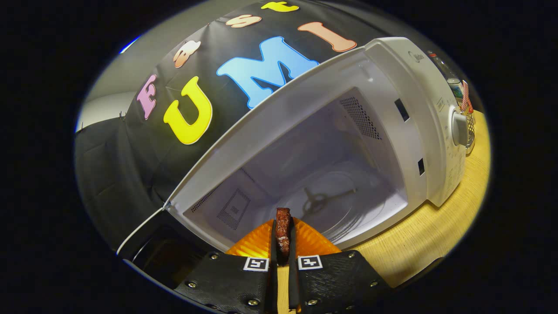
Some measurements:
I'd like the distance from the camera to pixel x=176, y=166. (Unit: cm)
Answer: About 57.2 cm.
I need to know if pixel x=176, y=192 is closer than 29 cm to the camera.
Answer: yes
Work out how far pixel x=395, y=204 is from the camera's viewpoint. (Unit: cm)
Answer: Looks like 13.2 cm.
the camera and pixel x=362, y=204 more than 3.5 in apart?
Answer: yes
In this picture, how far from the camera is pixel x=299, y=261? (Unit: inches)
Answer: 2.4 in or so.
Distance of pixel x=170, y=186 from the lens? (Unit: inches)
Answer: Maybe 23.4 in.
